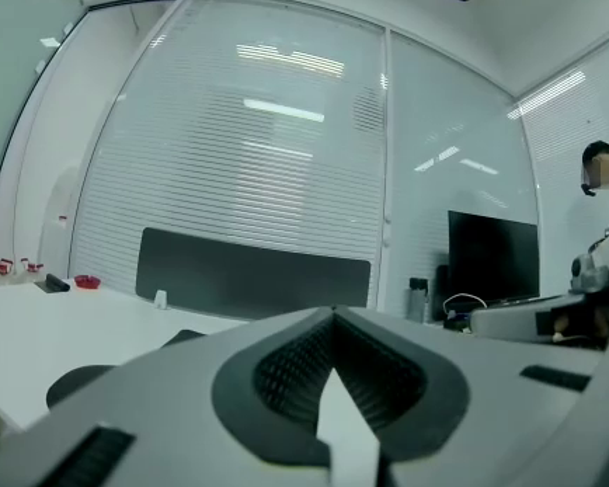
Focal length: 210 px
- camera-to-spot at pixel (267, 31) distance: 0.753m
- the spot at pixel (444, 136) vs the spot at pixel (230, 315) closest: The spot at pixel (230, 315)
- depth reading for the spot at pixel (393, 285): 0.796m
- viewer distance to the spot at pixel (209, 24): 0.710m
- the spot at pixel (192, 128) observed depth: 0.707m
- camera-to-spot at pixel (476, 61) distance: 0.942m
